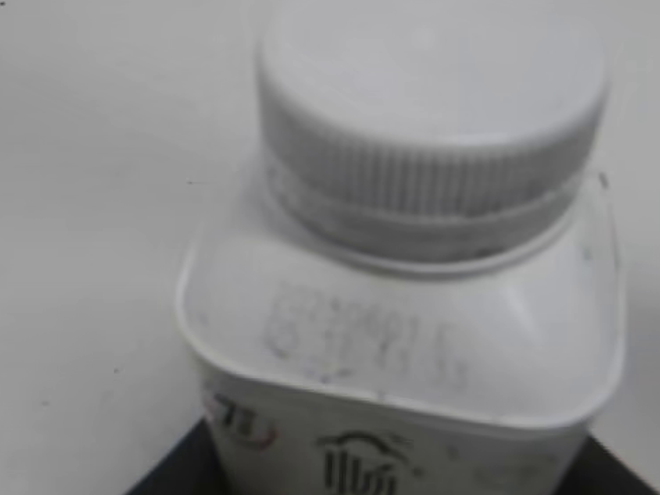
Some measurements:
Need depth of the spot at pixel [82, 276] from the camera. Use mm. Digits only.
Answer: 206
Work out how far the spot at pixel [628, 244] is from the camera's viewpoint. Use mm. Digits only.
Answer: 205
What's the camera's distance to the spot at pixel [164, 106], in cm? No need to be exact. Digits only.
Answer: 26
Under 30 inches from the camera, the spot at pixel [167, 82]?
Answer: yes
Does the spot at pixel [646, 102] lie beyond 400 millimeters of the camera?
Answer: no
